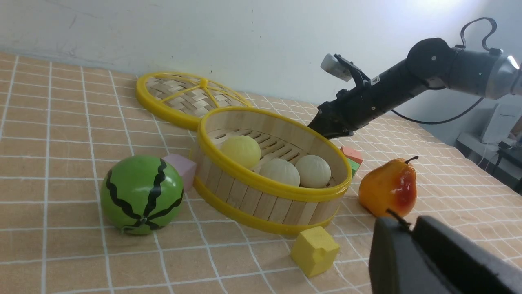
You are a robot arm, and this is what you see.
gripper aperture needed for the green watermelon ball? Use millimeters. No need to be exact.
74 mm.
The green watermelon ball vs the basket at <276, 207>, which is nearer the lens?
The green watermelon ball.
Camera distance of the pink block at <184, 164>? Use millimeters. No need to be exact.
440 mm.
